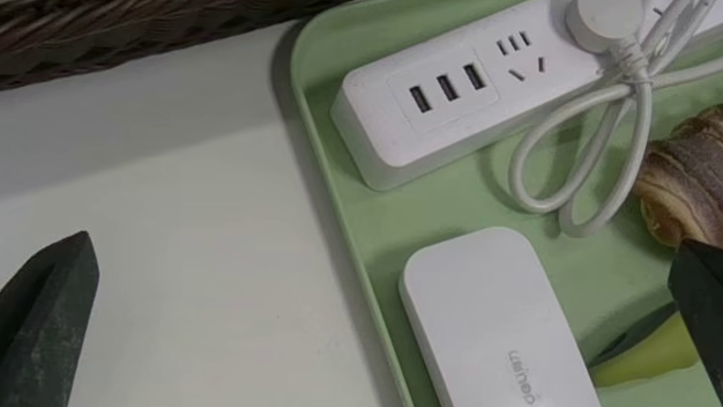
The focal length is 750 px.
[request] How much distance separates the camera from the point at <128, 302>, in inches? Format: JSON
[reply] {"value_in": 12.3}
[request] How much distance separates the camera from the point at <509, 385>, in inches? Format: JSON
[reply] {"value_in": 11.7}
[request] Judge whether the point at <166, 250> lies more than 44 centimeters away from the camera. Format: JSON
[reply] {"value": false}
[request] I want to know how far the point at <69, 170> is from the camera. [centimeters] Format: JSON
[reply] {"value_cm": 32.8}
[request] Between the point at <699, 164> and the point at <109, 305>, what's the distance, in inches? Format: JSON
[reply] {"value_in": 10.5}
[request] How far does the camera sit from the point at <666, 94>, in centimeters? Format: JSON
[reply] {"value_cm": 39.3}
